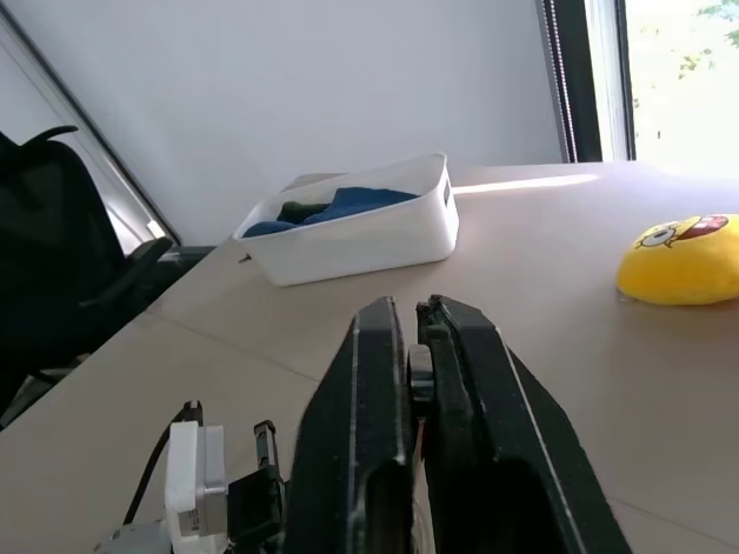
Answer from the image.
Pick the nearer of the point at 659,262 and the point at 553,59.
point at 659,262
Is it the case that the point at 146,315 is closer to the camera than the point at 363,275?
no
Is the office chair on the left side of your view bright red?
No, it's black.
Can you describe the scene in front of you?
My dark gripper jaws point out over a light-coloured table that holds an open white container with blue and dark cloth inside, and a yellow plush with a cartoon face on the right. A black office chair stands to the left, and a plain pale wall and a bright window are in the background. Near the lower left there is a small white device with a black cable.
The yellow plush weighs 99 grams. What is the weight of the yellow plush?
99 grams
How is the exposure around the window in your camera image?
The window area is overexposed and mostly washed out to white.
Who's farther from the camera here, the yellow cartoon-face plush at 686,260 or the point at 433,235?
point at 433,235
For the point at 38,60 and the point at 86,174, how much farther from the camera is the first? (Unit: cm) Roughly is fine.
27
